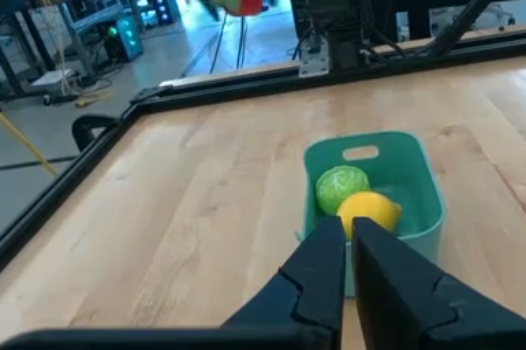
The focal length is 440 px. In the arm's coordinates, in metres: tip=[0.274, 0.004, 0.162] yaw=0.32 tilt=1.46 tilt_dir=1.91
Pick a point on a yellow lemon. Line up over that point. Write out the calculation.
Yellow lemon: at (368, 205)
Going straight down, the gripper lands: below the picture
Offset right in the picture ≈ 0.014 m
Offset up in the picture ≈ 0.206 m
Picture right, in the arm's axes = (cos(yaw), sin(yaw)) = (cos(0.32), sin(0.32)) = (0.949, 0.315)
Picture up, in the arm's axes = (-sin(yaw), cos(yaw)) = (-0.315, 0.949)
Move = offset right · picture right + offset up · picture up = 0.014 · (0.949, 0.315) + 0.206 · (-0.315, 0.949) = (-0.052, 0.200) m
Goal = tip + move = (0.274, 0.004) + (-0.052, 0.200) = (0.222, 0.204) m
Distance to move = √((-0.052)² + 0.200²) = 0.207 m
Lined up before the move (within 0.02 m)? 0.207 ≥ 0.02, so no
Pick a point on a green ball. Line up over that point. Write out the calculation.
Green ball: at (340, 181)
Going straight down, the gripper lands: below the picture
Offset right in the picture ≈ -0.005 m
Offset up in the picture ≈ 0.242 m
Picture right, in the arm's axes = (cos(yaw), sin(yaw)) = (cos(0.32), sin(0.32)) = (0.949, 0.315)
Picture up, in the arm's axes = (-sin(yaw), cos(yaw)) = (-0.315, 0.949)
Move = offset right · picture right + offset up · picture up = -0.005 · (0.949, 0.315) + 0.242 · (-0.315, 0.949) = (-0.081, 0.228) m
Goal = tip + move = (0.274, 0.004) + (-0.081, 0.228) = (0.193, 0.232) m
Distance to move = √((-0.081)² + 0.228²) = 0.242 m
Lined up before the move (within 0.02 m)? 0.242 ≥ 0.02, so no
